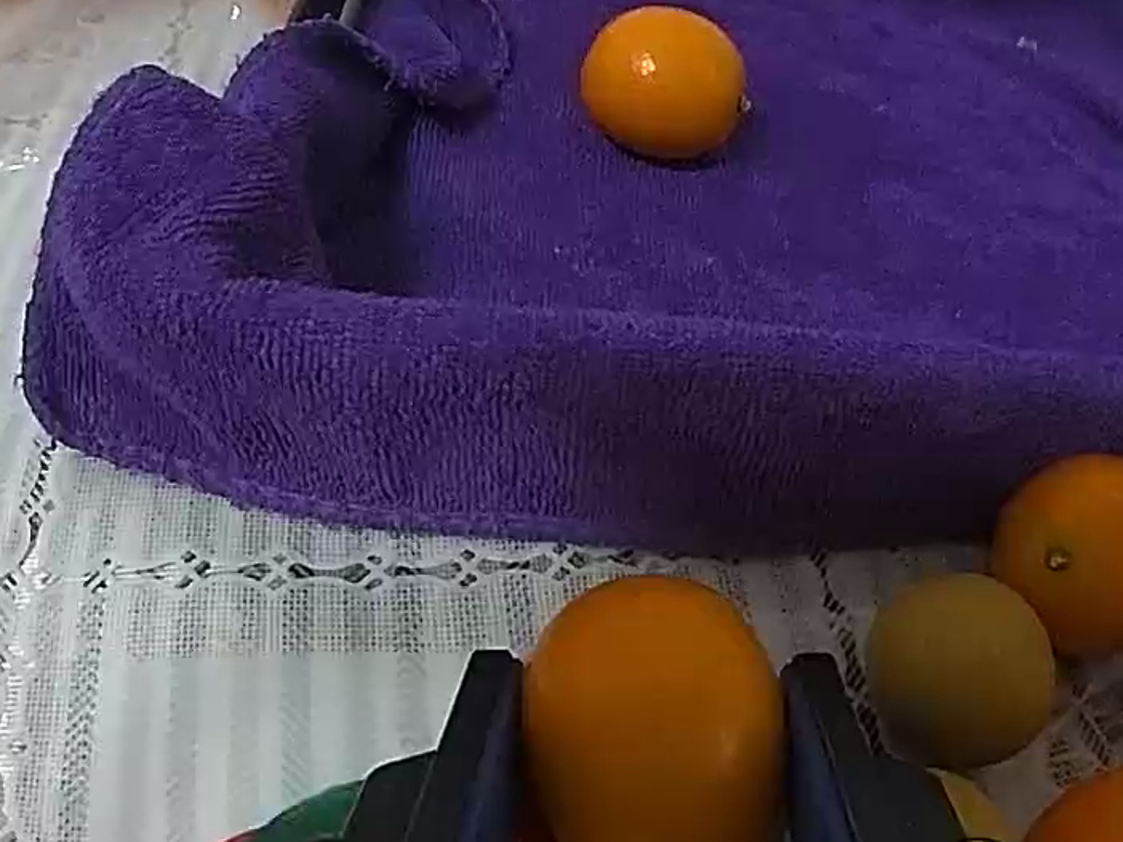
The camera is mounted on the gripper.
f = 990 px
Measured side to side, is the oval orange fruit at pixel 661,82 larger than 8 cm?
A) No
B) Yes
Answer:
A) No
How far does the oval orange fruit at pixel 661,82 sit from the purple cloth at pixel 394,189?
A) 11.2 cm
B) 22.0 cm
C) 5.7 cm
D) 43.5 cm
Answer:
C) 5.7 cm
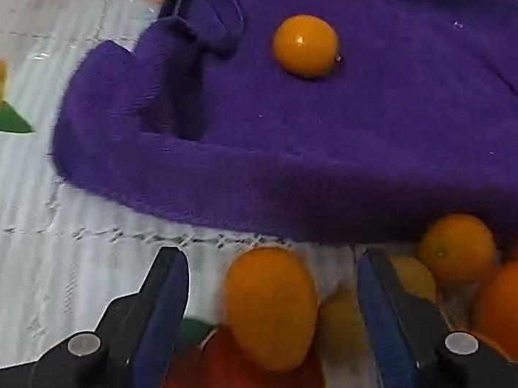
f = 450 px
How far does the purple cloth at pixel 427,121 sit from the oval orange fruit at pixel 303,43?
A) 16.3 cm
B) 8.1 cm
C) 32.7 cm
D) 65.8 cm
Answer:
B) 8.1 cm
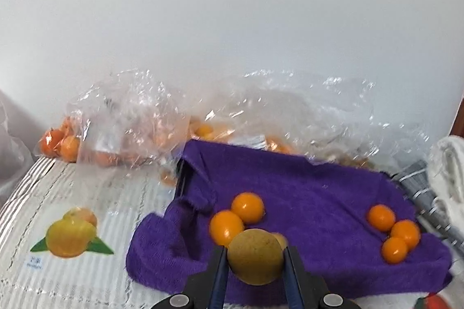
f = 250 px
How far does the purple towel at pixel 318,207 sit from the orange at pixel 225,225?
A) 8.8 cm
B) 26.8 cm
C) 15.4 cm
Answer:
C) 15.4 cm
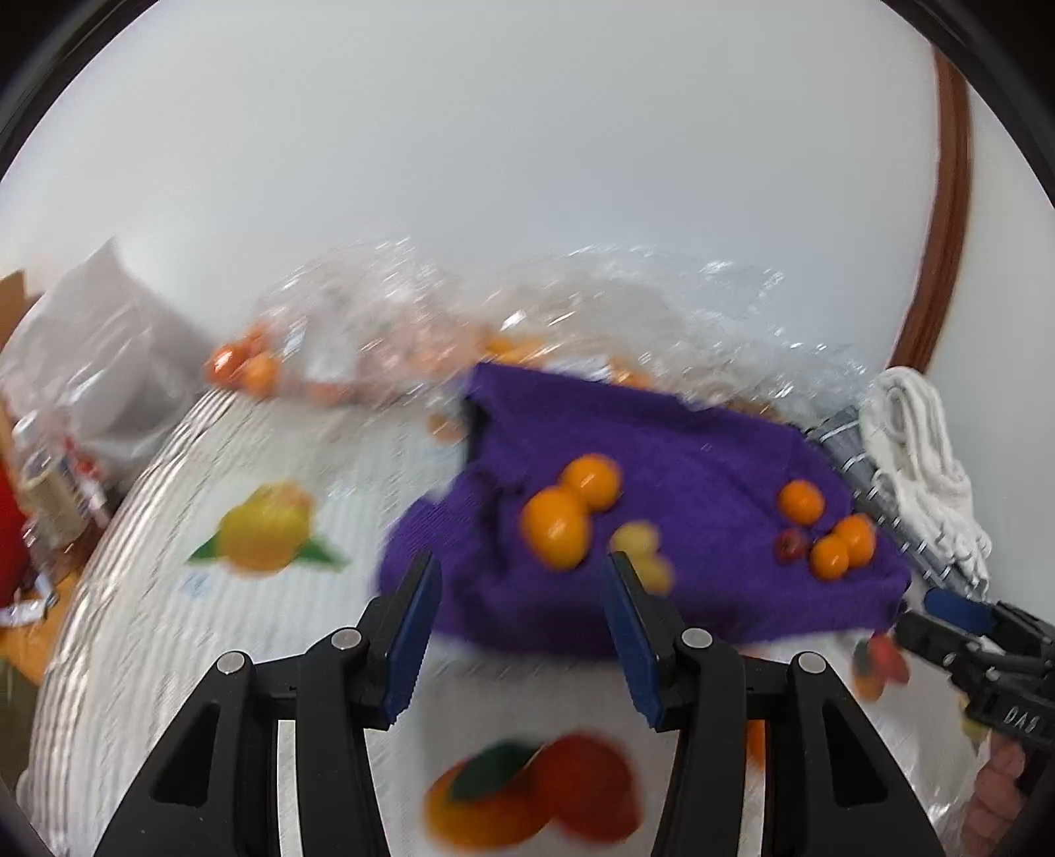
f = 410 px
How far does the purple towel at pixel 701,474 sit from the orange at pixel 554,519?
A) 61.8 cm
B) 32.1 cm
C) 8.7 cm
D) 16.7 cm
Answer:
D) 16.7 cm
